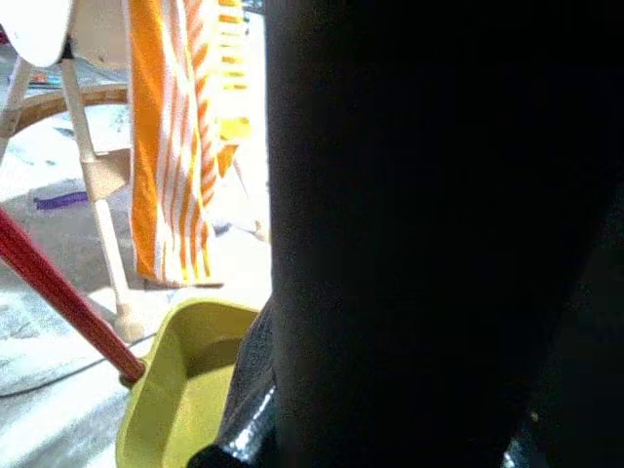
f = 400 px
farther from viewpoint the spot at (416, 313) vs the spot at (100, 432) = The spot at (100, 432).
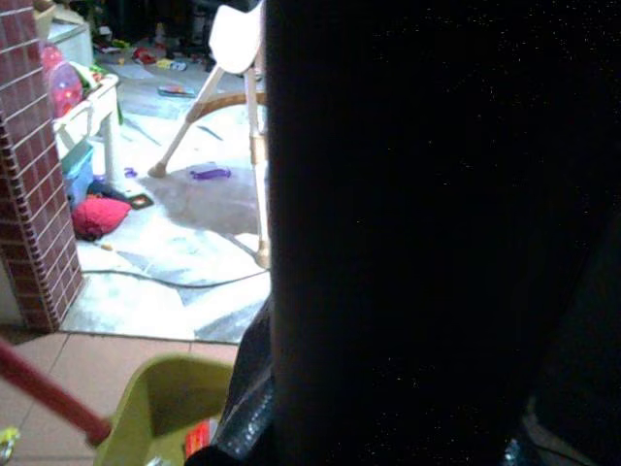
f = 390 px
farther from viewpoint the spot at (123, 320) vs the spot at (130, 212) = The spot at (130, 212).
